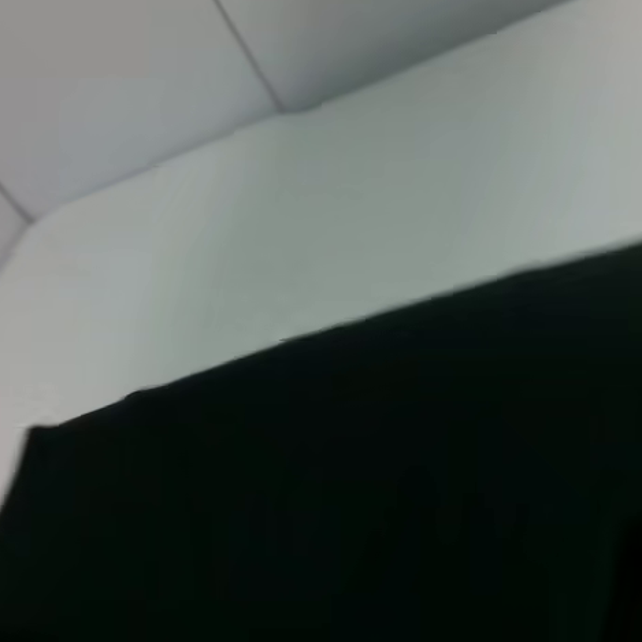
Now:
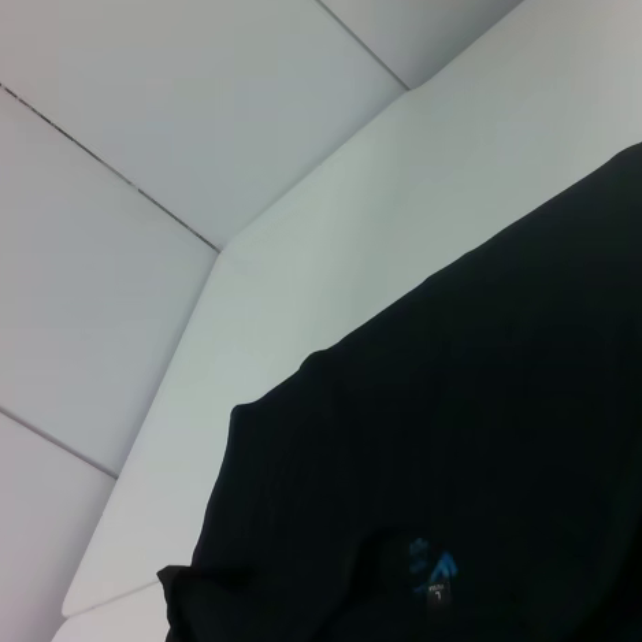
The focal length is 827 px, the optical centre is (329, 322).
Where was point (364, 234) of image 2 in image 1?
[216, 262]
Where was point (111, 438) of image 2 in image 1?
out of view
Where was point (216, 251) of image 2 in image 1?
[27, 221]
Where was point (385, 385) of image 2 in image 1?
[226, 457]
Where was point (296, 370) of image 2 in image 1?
[114, 401]
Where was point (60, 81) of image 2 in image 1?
out of view
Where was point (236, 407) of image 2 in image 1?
[30, 427]
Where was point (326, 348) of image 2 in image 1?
[154, 387]
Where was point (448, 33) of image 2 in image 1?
[338, 66]
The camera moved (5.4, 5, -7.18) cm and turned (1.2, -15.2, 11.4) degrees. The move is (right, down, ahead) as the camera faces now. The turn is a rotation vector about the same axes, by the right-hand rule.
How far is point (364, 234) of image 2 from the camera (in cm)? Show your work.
Same point in image 1: (216, 262)
Lens distortion: small
Without the rotation = (216, 262) rotated by (-1.2, 15.2, -11.4) degrees = (427, 281)
Disparity in x = 427 − 364 = 63 px
Pixels from centre = 427 − 329 = 98 px
Depth = (focal length × move right − pixels from centre × move ahead) ÷ disparity = (827 × 5.4 − 98 × (-7.18)) ÷ 63 = (4465.8 − (-703.64)) ÷ 63 = 5169.44 ÷ 63 = 82.1 cm
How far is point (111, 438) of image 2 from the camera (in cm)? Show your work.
Same point in image 1: out of view, so can't triangulate
Depth ≈ 99.1 cm
